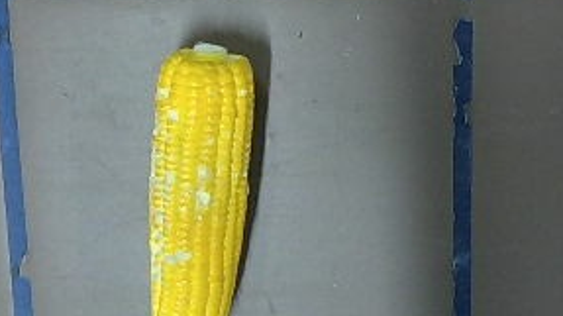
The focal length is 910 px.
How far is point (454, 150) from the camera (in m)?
0.488
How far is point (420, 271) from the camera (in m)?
0.500
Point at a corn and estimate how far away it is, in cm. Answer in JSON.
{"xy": [204, 93], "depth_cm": 43.1}
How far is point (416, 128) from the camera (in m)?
0.485
